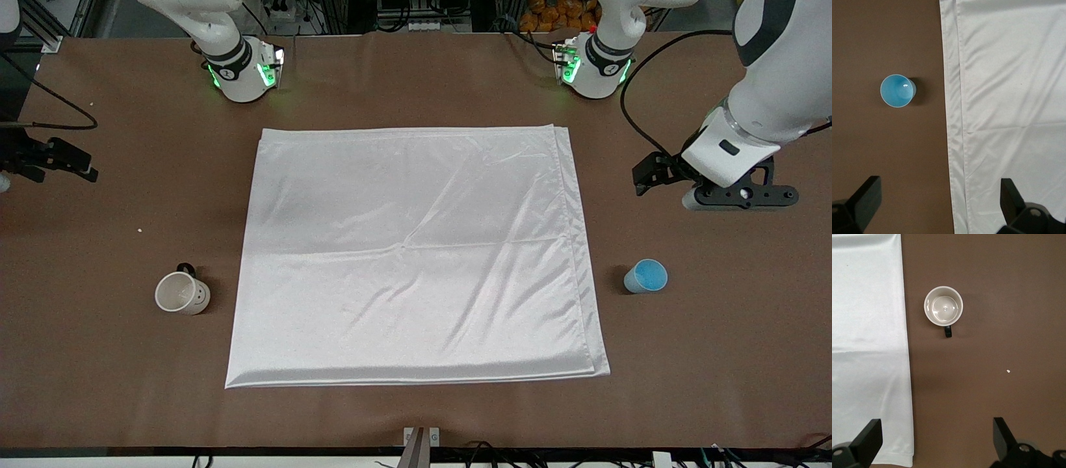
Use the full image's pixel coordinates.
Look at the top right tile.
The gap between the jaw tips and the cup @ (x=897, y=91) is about 42.2cm.
